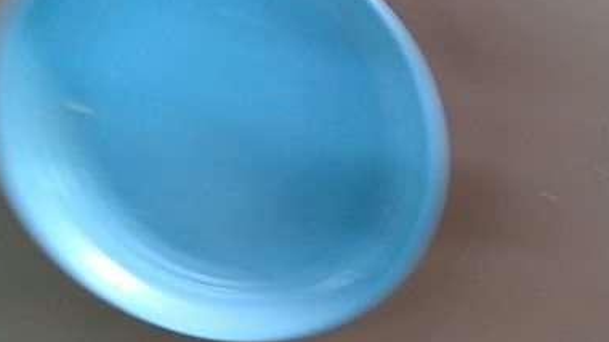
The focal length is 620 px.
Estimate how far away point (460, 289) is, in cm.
32.8
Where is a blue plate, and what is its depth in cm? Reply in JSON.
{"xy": [217, 124], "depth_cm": 28.5}
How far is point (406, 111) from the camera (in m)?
0.264
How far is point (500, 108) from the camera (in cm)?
28.3
